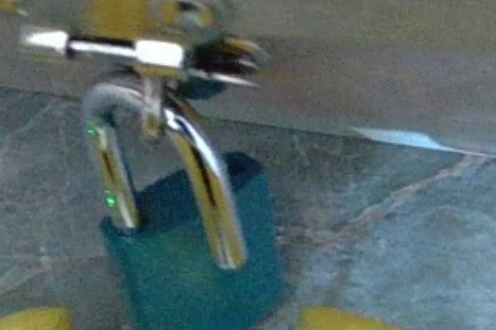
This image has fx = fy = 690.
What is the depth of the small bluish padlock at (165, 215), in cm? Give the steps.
Physical size ≈ 2.4 cm
Edges: (105, 236), (266, 182)
Size in pixels = √((266 − 105)² + (236 − 182)²) = 170 px
Depth = focal length × physical size / size in pixels = 690 × 2.4 / 170 = 9.7 cm
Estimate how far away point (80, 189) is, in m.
0.13
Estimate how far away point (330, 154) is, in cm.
12.1
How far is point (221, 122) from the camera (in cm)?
12.7
